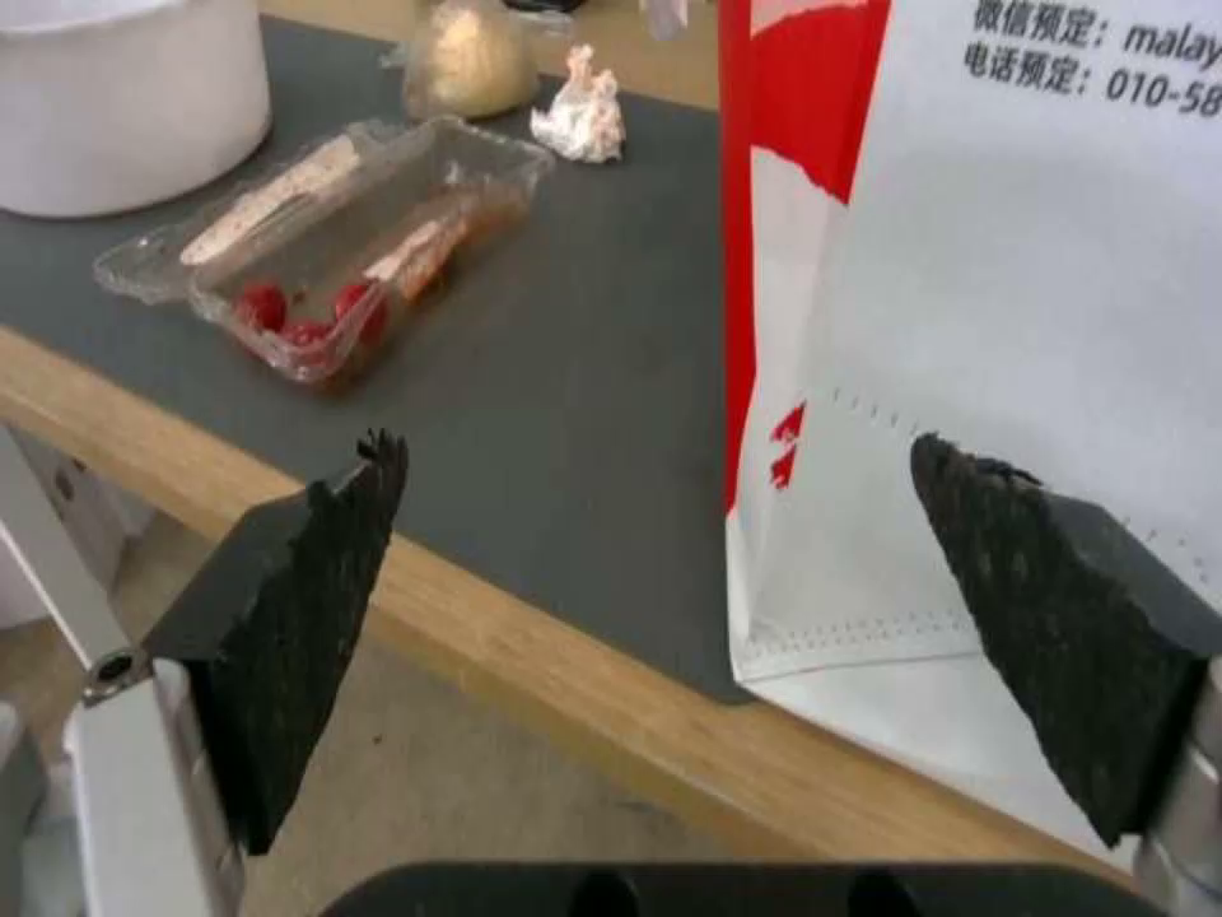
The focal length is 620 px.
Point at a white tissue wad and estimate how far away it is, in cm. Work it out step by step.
Position in the image: (583, 122)
Edges: (559, 90), (626, 132)
Apparent span = sqrt((626 - 559)**2 + (132 - 90)**2) = 79 px
Physical span ~ 5.6 cm
Depth = focal length * physical span / apparent span = 620 * 5.6 / 79 = 43.9 cm
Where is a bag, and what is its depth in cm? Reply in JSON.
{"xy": [974, 189], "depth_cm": 12.9}
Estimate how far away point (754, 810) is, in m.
0.20
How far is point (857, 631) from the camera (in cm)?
18.6
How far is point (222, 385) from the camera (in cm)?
31.9
